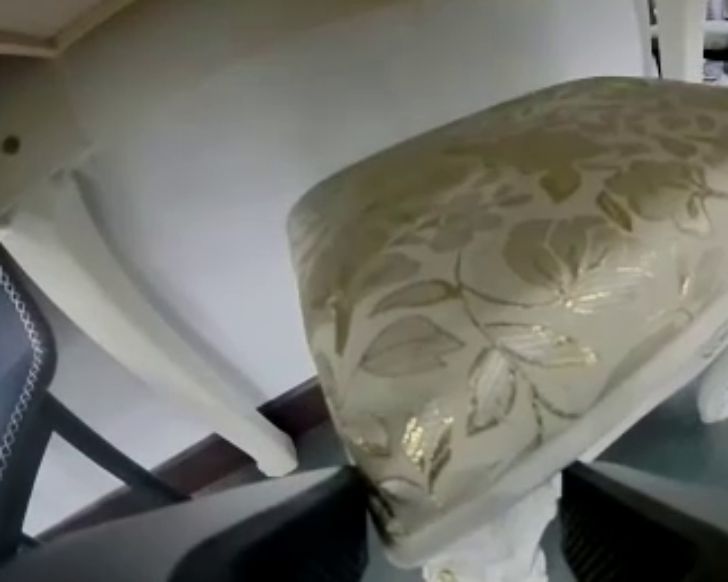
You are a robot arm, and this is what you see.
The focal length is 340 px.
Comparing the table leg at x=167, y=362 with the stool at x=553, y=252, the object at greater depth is the table leg.
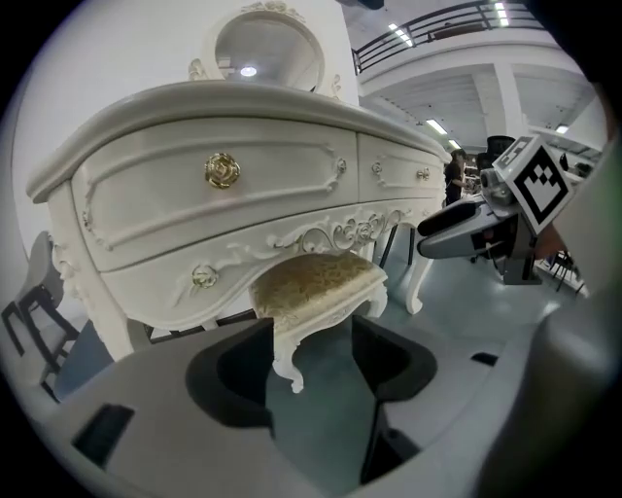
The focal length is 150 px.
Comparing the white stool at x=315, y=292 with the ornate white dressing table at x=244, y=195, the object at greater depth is the white stool.
